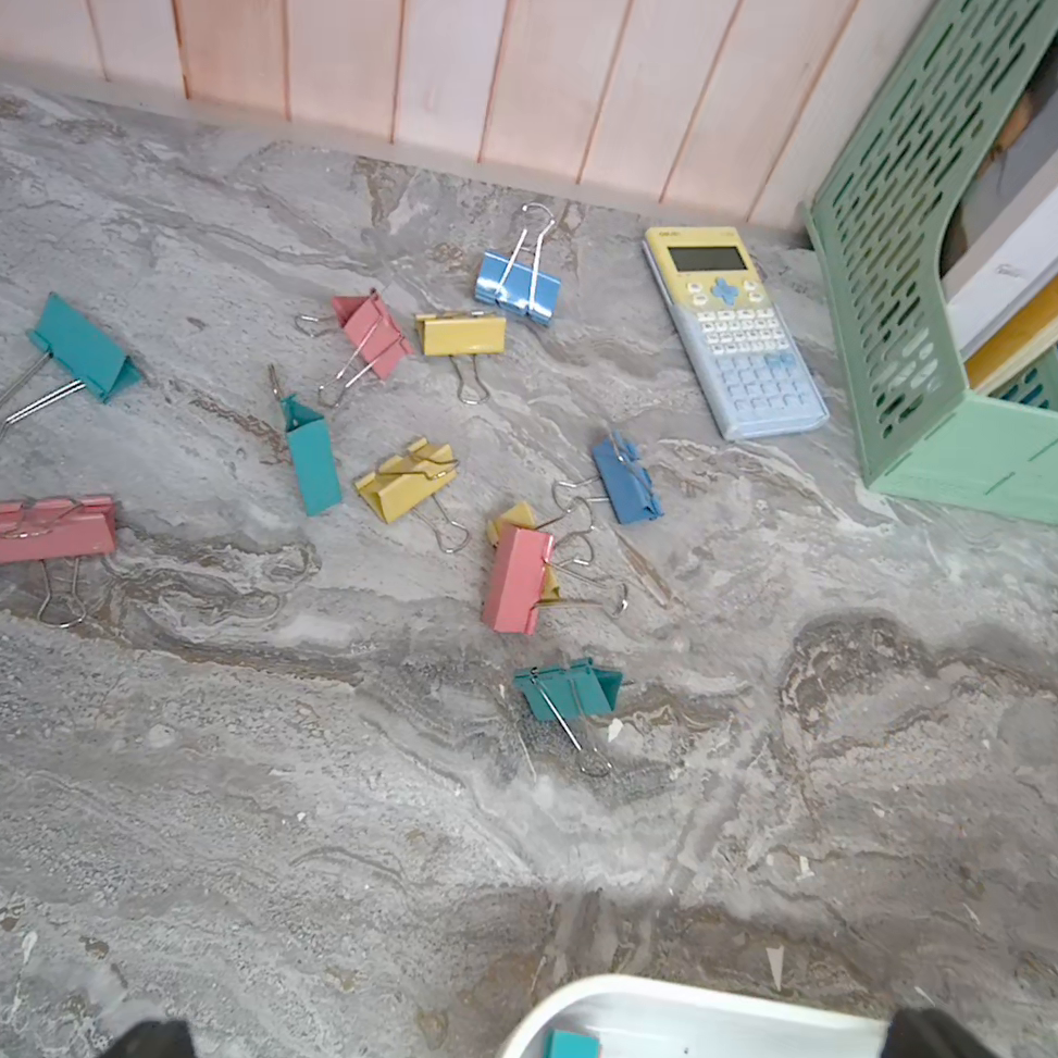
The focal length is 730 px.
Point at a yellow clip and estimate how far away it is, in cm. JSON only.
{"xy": [451, 332], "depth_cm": 43.2}
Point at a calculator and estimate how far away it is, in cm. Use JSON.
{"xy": [763, 396], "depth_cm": 47.4}
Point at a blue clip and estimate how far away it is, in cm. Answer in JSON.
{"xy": [625, 482], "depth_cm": 42.5}
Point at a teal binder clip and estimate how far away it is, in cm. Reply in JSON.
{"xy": [307, 427], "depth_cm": 33.9}
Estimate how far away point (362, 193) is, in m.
0.474
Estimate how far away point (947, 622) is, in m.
0.463
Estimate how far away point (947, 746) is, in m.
0.427
